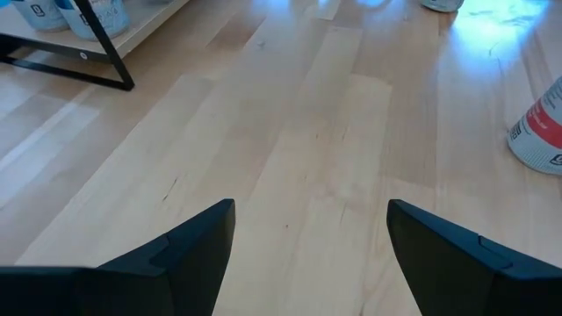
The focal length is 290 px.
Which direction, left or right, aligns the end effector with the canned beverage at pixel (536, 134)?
My answer: right.
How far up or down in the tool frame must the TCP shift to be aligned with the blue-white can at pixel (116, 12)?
Go 9.9 cm up.
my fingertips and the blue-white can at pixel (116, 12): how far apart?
Looks like 30.0 cm.
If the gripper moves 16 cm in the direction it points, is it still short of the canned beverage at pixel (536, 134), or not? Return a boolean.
False
